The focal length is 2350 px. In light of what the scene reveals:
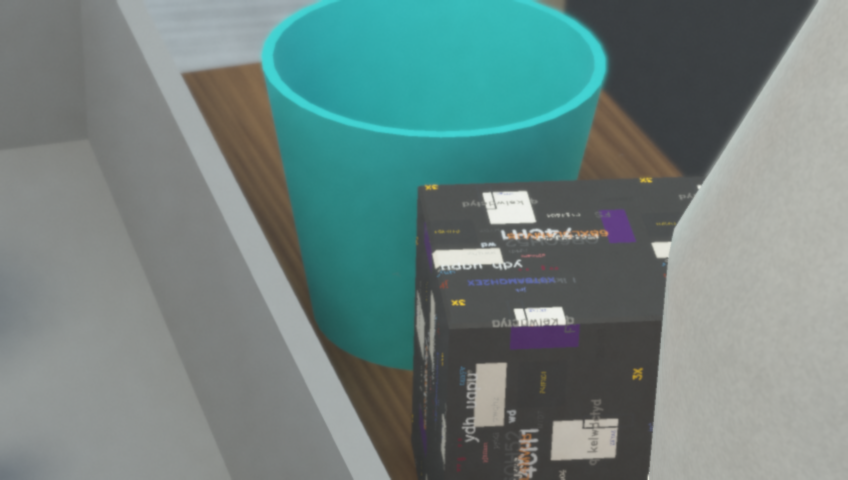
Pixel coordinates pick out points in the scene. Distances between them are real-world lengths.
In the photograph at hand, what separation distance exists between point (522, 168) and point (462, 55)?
0.244 feet

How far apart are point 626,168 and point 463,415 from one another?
220 millimetres

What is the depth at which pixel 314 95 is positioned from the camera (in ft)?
2.074

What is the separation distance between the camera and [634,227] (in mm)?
535

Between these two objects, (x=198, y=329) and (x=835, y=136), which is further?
(x=198, y=329)

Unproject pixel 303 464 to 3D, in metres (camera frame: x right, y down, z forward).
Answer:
(-0.025, 0.047, 0.489)

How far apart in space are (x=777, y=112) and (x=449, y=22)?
36.0cm

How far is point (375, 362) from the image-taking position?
61.9 centimetres

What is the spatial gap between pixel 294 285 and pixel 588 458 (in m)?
0.155

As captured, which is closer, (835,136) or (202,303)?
(835,136)

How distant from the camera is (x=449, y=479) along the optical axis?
0.518 m

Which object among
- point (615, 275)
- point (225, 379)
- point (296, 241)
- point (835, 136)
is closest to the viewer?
point (835, 136)

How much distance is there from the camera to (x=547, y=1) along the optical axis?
9.643 ft

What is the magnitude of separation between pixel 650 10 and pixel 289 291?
6.830 feet

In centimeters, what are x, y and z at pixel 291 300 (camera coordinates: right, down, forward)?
(-2.8, 1.3, 50.4)

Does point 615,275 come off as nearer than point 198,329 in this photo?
Yes

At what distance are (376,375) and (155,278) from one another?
6.8 cm

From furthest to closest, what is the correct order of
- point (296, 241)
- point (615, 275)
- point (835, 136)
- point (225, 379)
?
1. point (296, 241)
2. point (225, 379)
3. point (615, 275)
4. point (835, 136)

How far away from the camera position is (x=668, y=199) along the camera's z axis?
546 mm

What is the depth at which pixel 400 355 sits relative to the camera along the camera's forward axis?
0.614 metres

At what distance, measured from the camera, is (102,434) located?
1.914 ft

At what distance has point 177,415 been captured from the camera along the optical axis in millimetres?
591

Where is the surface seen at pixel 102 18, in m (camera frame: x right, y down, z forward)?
(-0.090, -0.062, 0.659)
